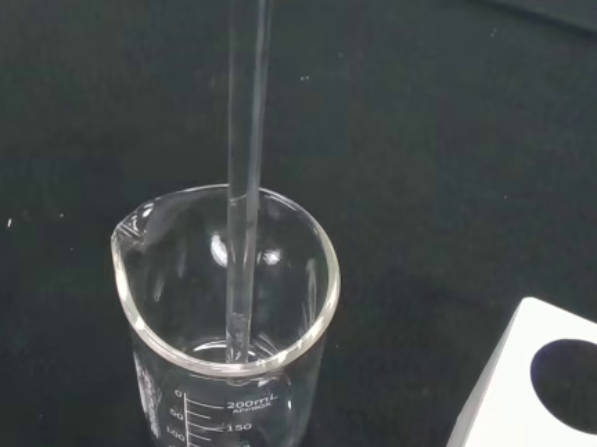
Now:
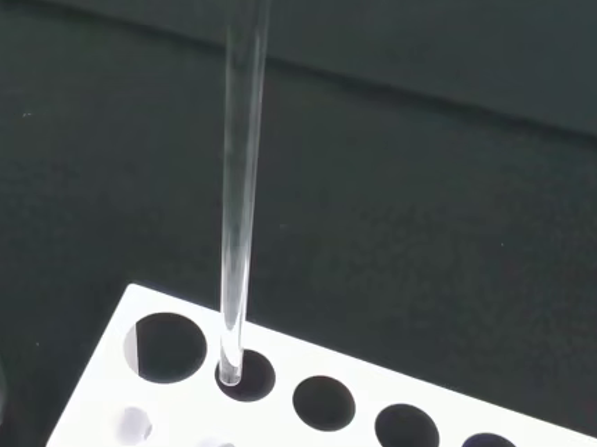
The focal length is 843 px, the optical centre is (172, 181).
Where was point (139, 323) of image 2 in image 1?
[538, 352]
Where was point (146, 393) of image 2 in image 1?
[568, 445]
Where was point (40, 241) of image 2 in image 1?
[330, 225]
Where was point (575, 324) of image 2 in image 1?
out of view
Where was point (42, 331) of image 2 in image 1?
[339, 331]
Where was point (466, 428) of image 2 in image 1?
out of view
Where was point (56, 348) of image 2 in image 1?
[357, 353]
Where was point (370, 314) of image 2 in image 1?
out of view
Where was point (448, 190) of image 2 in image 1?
out of view
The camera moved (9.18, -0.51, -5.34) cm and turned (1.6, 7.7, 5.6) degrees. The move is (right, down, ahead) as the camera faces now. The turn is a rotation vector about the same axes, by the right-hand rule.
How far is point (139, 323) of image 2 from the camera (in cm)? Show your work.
In image 1: (538, 352)
Lens distortion: small
Corrected for the turn = (538, 352) rotated by (-1.6, -7.7, -5.6) degrees = (427, 338)
Parallax in x = 427 − 139 = 288 px
Pixels from centre = 427 − 172 = 255 px
Depth = (focal length × move right − pixels from centre × move ahead) ÷ parallax = (843 × 9.18 − 255 × (-5.34)) ÷ 288 = (7738.74 − (-1361.7)) ÷ 288 = 9100.44 ÷ 288 = 31.6 cm
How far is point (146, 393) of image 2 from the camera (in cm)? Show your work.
In image 1: (568, 445)
Lens distortion: small
Corrected for the turn = (568, 445) rotated by (-1.6, -7.7, -5.6) degrees = (463, 423)
Parallax in x = 463 − 146 = 317 px
Pixels from centre = 463 − 172 = 291 px
Depth = (focal length × move right − pixels from centre × move ahead) ÷ parallax = (843 × 9.18 − 291 × (-5.34)) ÷ 317 = (7738.74 − (-1553.94)) ÷ 317 = 9292.68 ÷ 317 = 29.3 cm
